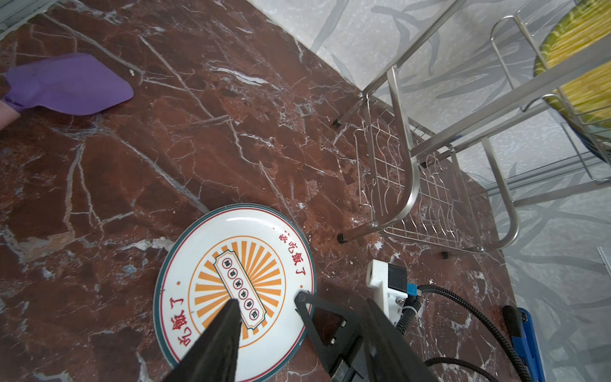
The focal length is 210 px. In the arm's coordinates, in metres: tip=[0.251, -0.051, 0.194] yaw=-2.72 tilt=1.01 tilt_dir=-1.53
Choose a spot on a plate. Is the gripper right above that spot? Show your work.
Plate: pixel (240, 255)
Going straight down, the gripper lands at: (216, 304)
Gap right in the image ≈ 0.018 m
Gap up in the image ≈ 0.051 m
Image right, in the arm's axes = (cos(yaw), sin(yaw)) = (cos(-2.72), sin(-2.72)) = (-0.912, -0.409)
Image up, in the arm's axes = (-sin(yaw), cos(yaw)) = (0.409, -0.912)
Move = gap right · image right + gap up · image up = 0.018 · (-0.912, -0.409) + 0.051 · (0.409, -0.912) = (0.004, -0.054) m
Target = tip + move = (0.251, -0.051) + (0.004, -0.054) = (0.255, -0.105) m
Distance to move = √(0.004² + (-0.054)²) = 0.054 m
Lined up (within 0.02 m)? 0.054 ≥ 0.02, so no
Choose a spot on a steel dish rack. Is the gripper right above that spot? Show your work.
Steel dish rack: pixel (406, 194)
Going straight down, the gripper lands at: (216, 304)
Gap right in the image ≈ 0.177 m
Gap up in the image ≈ 0.113 m
Image right, in the arm's axes = (cos(yaw), sin(yaw)) = (cos(-2.72), sin(-2.72)) = (-0.912, -0.409)
Image up, in the arm's axes = (-sin(yaw), cos(yaw)) = (0.409, -0.912)
Move = gap right · image right + gap up · image up = 0.177 · (-0.912, -0.409) + 0.113 · (0.409, -0.912) = (-0.115, -0.175) m
Target = tip + move = (0.251, -0.051) + (-0.115, -0.175) = (0.136, -0.226) m
Distance to move = √((-0.115)² + (-0.175)²) = 0.209 m
Lined up (within 0.02 m)? 0.209 ≥ 0.02, so no
